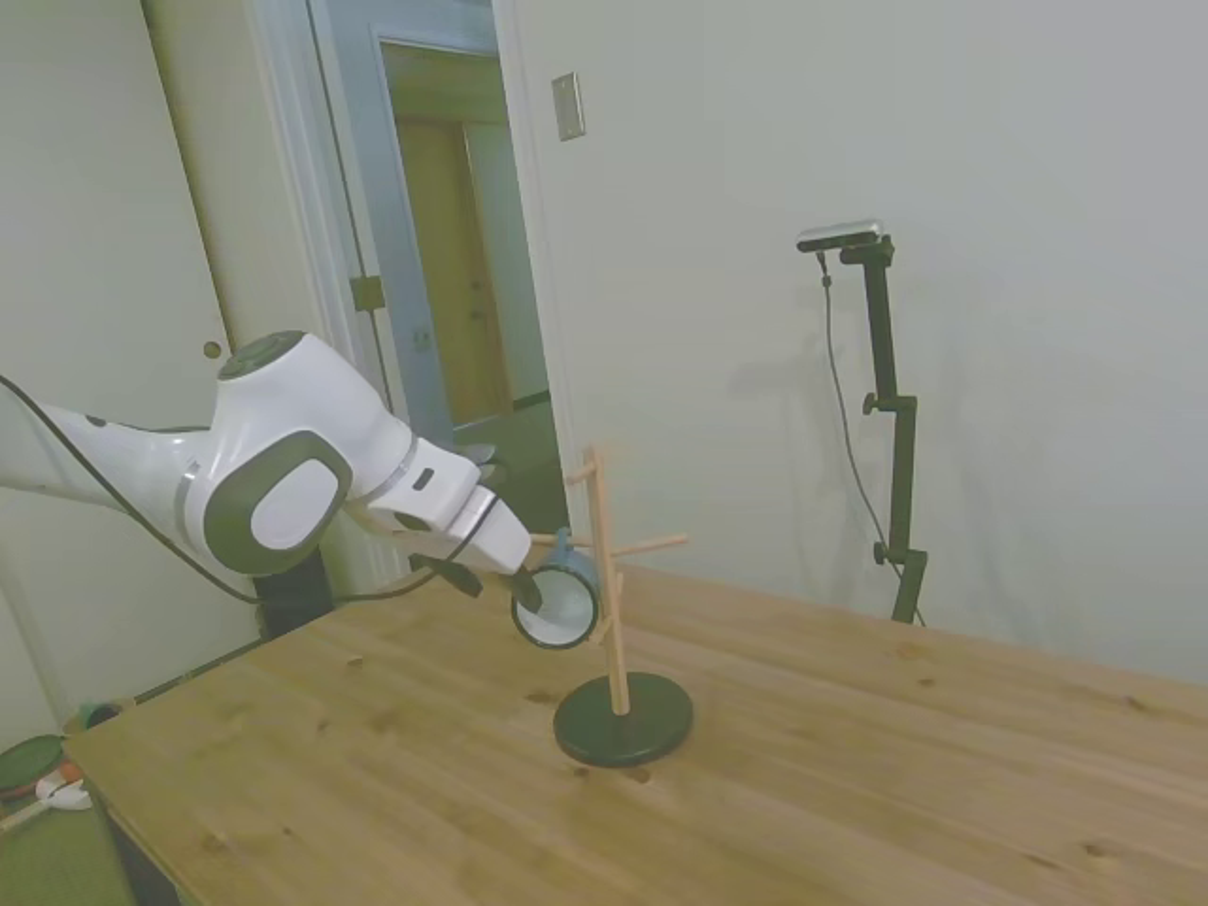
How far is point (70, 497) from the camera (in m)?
0.532
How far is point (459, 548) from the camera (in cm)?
65.1
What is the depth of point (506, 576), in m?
0.684
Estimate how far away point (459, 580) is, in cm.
76.9
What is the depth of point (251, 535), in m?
0.510
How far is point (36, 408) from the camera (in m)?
0.508
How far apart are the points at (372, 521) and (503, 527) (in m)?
0.109
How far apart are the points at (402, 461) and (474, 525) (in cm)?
7.9
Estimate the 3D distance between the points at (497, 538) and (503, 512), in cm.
2.3
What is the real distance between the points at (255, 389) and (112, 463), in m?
0.130
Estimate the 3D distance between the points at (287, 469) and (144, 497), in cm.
13.9
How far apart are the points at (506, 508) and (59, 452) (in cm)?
32.0
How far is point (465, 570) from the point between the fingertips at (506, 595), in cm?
5.1
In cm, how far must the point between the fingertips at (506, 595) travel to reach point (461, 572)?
5.3
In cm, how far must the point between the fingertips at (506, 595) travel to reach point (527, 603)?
5.4
